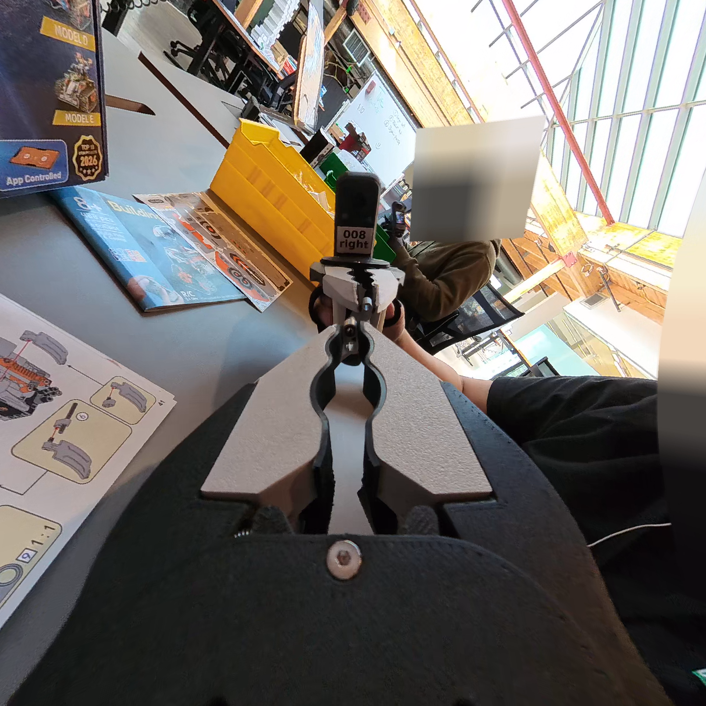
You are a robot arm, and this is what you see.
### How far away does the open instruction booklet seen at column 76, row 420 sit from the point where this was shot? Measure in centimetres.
I'd say 15.4 centimetres.

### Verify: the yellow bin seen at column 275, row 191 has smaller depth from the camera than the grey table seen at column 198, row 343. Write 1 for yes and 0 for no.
0

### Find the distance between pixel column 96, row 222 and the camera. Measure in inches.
It's about 9.2 inches away.

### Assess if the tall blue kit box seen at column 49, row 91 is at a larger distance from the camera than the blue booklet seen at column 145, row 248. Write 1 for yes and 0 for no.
0

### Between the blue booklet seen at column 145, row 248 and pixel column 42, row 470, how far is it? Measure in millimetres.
Looks like 197 millimetres.

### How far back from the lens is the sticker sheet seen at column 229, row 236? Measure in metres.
Somewhere near 0.386 metres.

